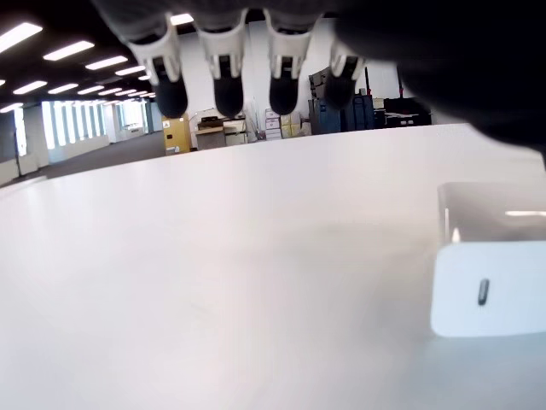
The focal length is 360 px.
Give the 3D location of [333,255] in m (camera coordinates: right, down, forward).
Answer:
(0.026, 0.021, 0.151)

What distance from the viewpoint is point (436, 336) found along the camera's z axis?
9.0cm

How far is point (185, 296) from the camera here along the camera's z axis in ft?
0.429

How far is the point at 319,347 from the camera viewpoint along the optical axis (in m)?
0.095

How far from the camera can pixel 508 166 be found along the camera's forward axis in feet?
0.855

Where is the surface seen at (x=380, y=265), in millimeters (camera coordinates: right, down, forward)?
(43, 24, 136)

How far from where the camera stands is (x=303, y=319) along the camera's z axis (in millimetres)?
109

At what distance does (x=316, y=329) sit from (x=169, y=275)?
0.252 ft

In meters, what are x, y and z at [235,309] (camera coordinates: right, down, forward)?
(-0.013, 0.036, 0.119)

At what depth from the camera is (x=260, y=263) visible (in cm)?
15.5

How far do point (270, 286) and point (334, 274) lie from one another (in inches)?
0.98

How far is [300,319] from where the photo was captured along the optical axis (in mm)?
109

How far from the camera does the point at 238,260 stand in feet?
0.527

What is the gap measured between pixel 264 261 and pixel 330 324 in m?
0.057

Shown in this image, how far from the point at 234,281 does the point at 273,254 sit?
2.7 cm

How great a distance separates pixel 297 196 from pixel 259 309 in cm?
14.8

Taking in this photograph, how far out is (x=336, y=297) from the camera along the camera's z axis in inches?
4.67
